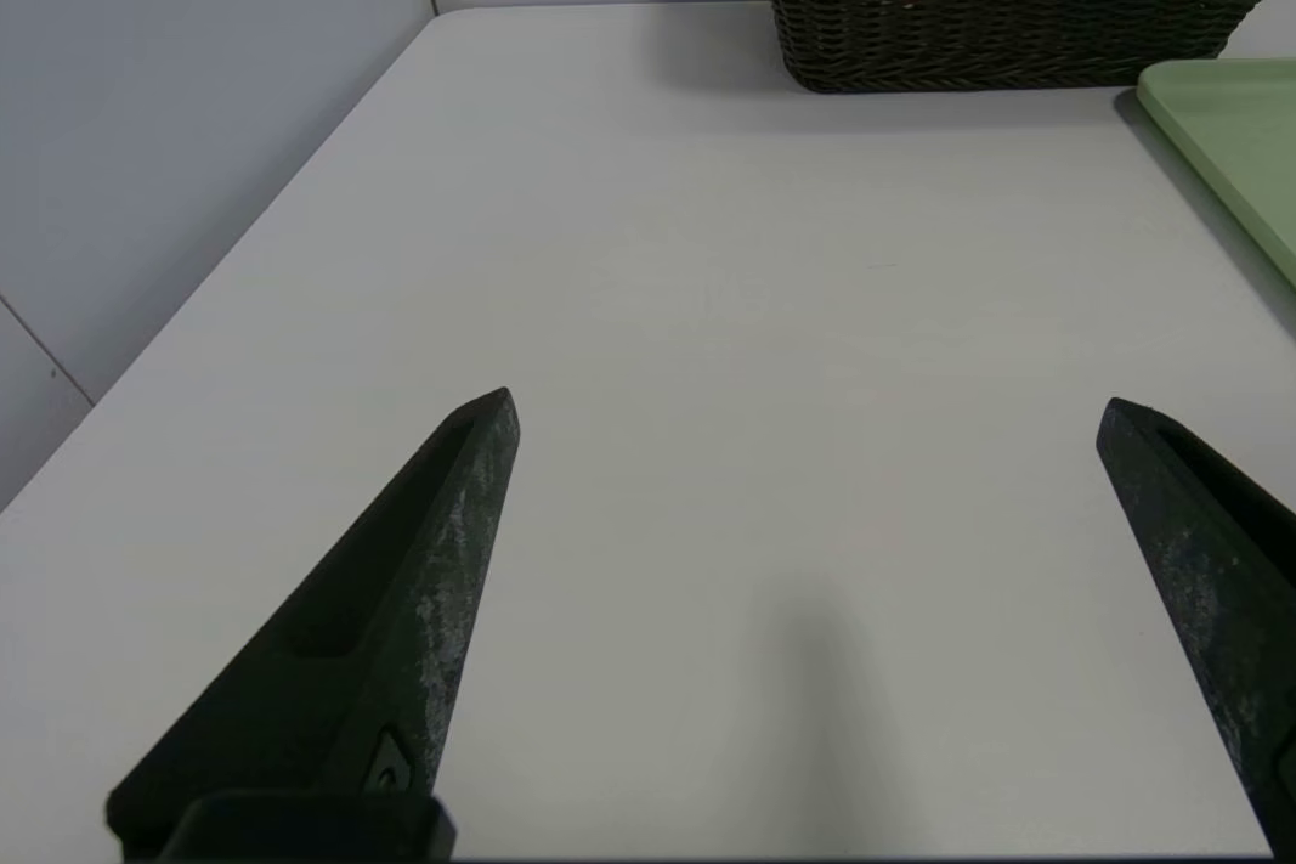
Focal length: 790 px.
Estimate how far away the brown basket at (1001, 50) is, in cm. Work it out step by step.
Actual size ≈ 23.7 cm
Opposite edges: (780, 47), (1224, 47)
Apparent size = 1224 - 780 = 444 px
Depth = focal length · actual size / apparent size = 790 · 23.7 / 444 = 42.2 cm
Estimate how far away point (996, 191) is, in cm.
34.8
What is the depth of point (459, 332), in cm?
28.2
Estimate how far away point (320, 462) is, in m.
0.237
